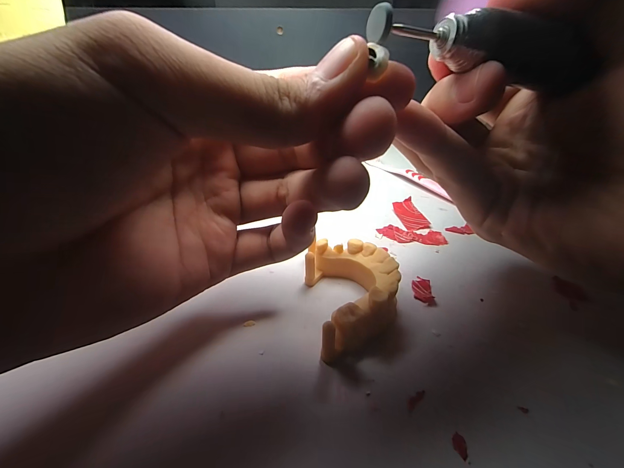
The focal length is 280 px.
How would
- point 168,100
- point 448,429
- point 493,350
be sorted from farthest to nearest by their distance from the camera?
point 493,350, point 448,429, point 168,100

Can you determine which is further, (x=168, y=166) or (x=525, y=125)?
(x=525, y=125)

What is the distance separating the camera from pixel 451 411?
0.309ft

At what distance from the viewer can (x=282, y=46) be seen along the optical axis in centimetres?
44.4

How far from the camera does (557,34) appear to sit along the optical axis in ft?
0.320

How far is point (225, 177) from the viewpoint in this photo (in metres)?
0.108

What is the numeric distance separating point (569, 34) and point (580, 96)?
0.085 feet

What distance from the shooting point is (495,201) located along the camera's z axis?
0.356ft

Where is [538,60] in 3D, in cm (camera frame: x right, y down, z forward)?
(8.5, -6.6, 10.6)

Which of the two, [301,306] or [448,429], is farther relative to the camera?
[301,306]

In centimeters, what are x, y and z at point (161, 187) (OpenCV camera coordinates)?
(-5.2, -1.6, 9.6)

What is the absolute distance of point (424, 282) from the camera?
0.473 feet

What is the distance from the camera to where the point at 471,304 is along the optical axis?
0.438 ft

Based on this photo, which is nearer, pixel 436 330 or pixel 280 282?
pixel 436 330

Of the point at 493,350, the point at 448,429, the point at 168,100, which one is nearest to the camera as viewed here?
the point at 168,100

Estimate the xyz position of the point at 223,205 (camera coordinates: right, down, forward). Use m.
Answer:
(-0.035, -0.011, 0.110)

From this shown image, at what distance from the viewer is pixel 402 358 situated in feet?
0.364

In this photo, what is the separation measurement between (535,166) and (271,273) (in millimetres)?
134

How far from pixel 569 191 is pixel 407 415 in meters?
0.099

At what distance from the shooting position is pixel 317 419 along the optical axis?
9.3cm

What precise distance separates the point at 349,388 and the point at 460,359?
4.6cm

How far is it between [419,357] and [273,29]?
1.616 feet

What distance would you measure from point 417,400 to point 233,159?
11.1cm
